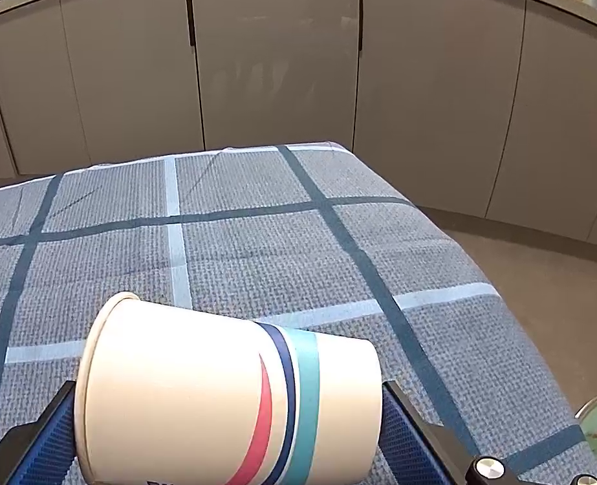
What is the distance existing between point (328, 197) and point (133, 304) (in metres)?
0.205

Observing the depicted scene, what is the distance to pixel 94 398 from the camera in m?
0.086

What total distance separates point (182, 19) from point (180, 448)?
3.529 ft

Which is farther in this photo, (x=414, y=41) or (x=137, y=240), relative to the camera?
(x=414, y=41)

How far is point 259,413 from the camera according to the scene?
0.099 m

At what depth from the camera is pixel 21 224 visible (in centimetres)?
24.9

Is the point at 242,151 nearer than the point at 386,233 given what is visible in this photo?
No

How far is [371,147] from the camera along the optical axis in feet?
3.474

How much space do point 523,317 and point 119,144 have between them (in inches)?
50.27

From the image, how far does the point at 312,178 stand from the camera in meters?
0.321

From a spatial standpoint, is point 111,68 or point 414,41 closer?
point 414,41

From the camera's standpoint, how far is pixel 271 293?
21.1cm

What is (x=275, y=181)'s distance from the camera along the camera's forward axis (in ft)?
1.035

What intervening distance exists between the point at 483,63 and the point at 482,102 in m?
0.106

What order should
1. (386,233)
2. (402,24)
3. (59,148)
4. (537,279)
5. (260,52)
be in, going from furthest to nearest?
(59,148)
(537,279)
(260,52)
(402,24)
(386,233)

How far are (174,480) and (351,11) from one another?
3.291 feet

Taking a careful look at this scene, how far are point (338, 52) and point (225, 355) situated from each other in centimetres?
97.0

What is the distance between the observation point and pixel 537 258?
1.106 meters

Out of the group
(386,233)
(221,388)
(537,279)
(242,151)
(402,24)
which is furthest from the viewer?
(537,279)

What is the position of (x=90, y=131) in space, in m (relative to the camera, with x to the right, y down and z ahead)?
(-0.655, -0.378, 1.138)

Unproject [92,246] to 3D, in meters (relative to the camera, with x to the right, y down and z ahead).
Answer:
(-0.133, 0.001, 0.235)

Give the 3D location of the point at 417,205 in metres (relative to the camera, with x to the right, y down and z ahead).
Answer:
(0.351, -0.112, 1.138)

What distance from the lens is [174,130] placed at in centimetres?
110.9
